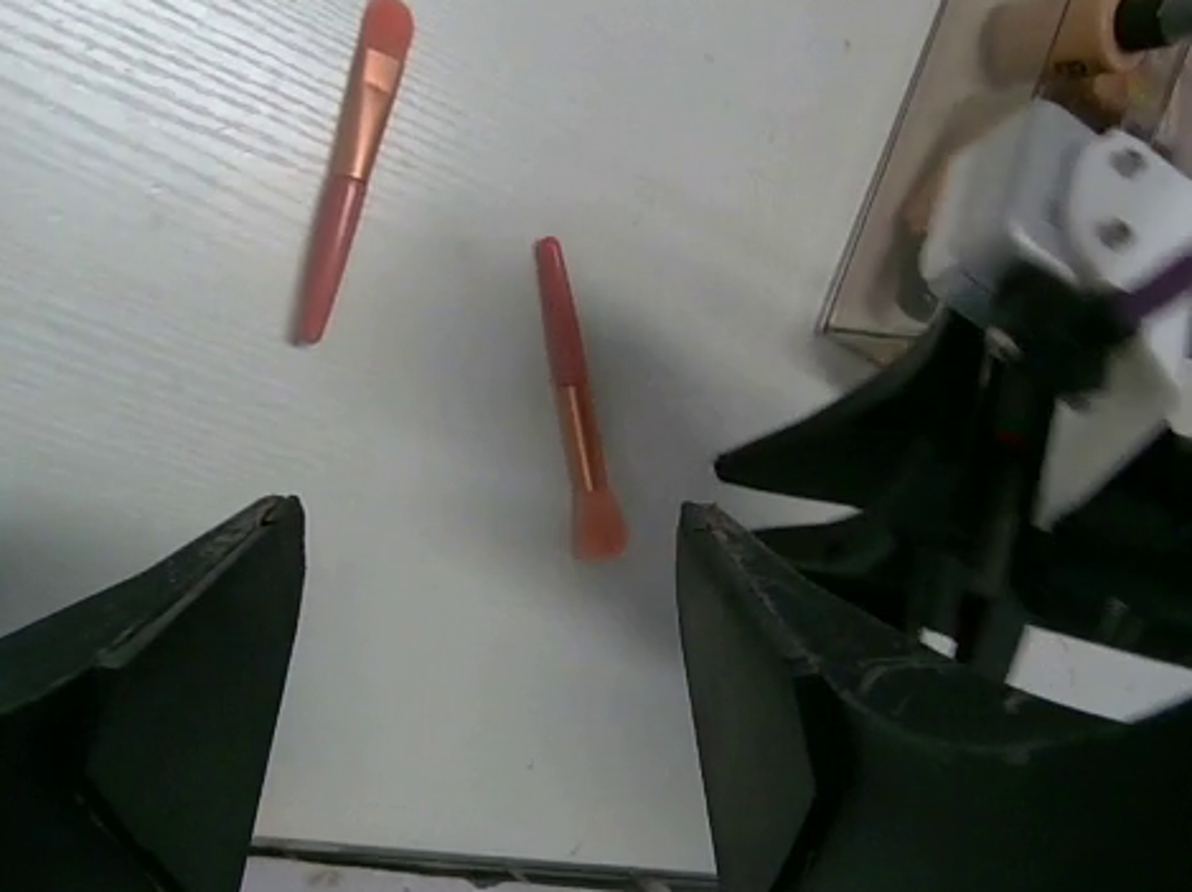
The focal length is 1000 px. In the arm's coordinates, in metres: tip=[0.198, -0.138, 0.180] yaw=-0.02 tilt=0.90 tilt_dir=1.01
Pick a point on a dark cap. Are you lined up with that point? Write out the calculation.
Dark cap: at (1150, 19)
Going straight down, the gripper lands at: (198, 394)
Gap right in the image ≈ 0.342 m
Gap up in the image ≈ 0.130 m
Image right, in the arm's axes = (cos(yaw), sin(yaw)) = (cos(-0.02), sin(-0.02)) = (1.000, -0.020)
Image up, in the arm's axes = (-sin(yaw), cos(yaw)) = (0.020, 1.000)
Move = gap right · image right + gap up · image up = 0.342 · (1.000, -0.020) + 0.130 · (0.020, 1.000) = (0.345, 0.123) m
New position = tip + move = (0.198, -0.138) + (0.345, 0.123) = (0.543, -0.015) m
Distance to move = √(0.345² + 0.123²) = 0.366 m
Lined up (within 0.02 m)? 0.366 ≥ 0.02, so no
